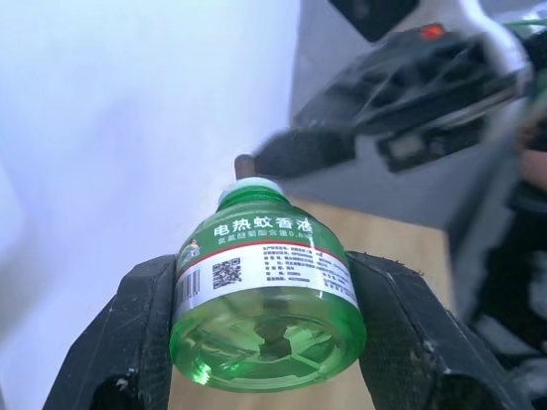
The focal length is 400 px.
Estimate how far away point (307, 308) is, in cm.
7.1
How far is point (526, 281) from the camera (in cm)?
86.2
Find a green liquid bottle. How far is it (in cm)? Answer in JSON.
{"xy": [265, 299], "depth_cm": 6.9}
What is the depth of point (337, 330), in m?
0.076
